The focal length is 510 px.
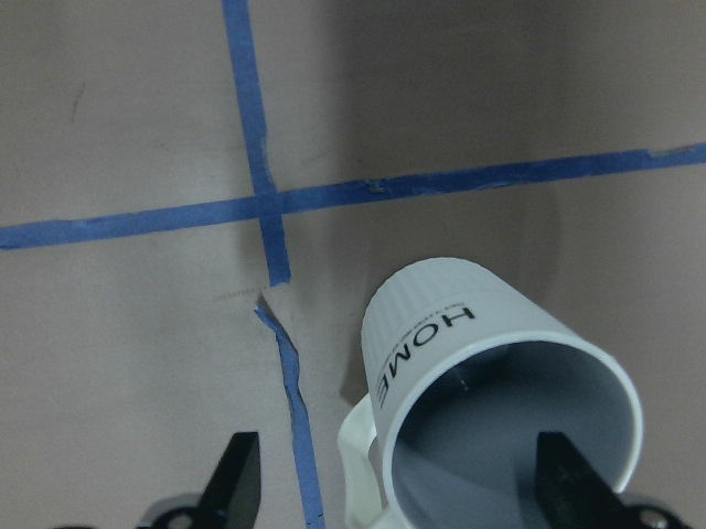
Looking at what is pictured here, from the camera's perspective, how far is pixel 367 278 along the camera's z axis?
0.728 ft

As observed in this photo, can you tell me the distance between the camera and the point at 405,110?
0.665ft

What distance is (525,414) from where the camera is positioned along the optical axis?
196 mm

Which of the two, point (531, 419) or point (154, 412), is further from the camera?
point (154, 412)

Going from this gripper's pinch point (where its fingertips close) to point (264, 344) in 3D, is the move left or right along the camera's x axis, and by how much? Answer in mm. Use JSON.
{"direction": "left", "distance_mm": 53}

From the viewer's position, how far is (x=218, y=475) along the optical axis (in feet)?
0.404

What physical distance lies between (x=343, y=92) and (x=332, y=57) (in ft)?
0.043

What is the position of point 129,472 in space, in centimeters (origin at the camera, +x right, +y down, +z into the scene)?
(-10.7, 9.8, 23.8)

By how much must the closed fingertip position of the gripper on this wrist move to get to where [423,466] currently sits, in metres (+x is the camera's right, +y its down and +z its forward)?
(0.013, 0.018, 0.031)

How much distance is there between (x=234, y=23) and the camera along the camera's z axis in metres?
0.186

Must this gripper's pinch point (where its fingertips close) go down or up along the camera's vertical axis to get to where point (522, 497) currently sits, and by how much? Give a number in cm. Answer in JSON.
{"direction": "down", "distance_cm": 2.1}

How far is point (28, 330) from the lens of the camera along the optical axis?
0.695 feet

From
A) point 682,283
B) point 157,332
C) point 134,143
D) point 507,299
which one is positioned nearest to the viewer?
point 507,299

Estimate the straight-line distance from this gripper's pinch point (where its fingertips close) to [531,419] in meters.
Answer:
0.063

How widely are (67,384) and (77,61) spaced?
133 millimetres

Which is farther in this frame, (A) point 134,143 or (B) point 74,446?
(B) point 74,446

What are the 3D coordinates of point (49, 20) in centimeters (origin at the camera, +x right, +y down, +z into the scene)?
(-10.9, -8.6, 17.9)

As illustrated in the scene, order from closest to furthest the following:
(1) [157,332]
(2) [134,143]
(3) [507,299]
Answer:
(3) [507,299], (2) [134,143], (1) [157,332]

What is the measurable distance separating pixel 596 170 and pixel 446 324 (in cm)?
11.2

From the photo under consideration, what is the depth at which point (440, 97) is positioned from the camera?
203mm

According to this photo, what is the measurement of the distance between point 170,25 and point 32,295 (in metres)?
0.121

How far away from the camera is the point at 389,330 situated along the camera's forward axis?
0.585 ft

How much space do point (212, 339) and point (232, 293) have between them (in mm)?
23

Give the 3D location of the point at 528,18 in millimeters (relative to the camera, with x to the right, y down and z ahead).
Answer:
(66, -95, 197)

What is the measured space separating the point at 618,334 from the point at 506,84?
0.430 ft

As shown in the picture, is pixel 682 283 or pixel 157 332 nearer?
pixel 157 332

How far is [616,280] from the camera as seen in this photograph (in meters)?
0.236
